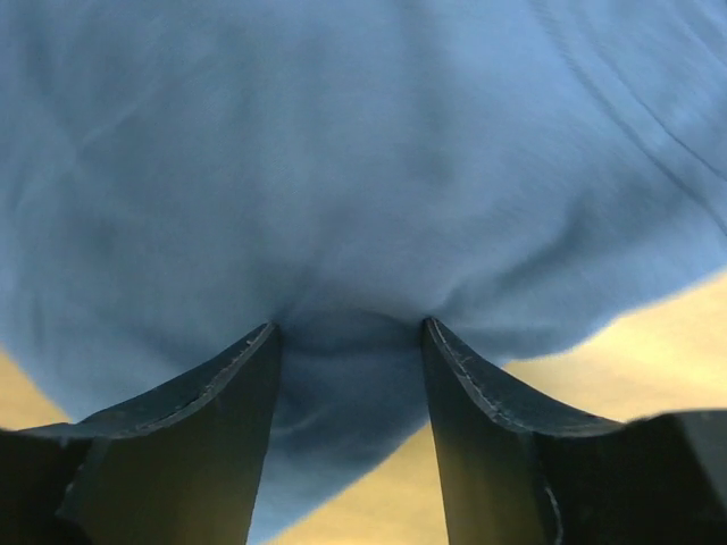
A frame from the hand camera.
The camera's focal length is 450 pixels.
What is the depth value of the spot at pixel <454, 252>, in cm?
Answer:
14.0cm
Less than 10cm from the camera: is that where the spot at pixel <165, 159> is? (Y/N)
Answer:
N
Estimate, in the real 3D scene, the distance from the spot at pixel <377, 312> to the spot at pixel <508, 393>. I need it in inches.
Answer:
2.7in
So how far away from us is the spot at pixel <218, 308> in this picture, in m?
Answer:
0.158m
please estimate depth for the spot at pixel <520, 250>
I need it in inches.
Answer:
5.4in
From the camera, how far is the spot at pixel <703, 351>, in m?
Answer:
0.144m
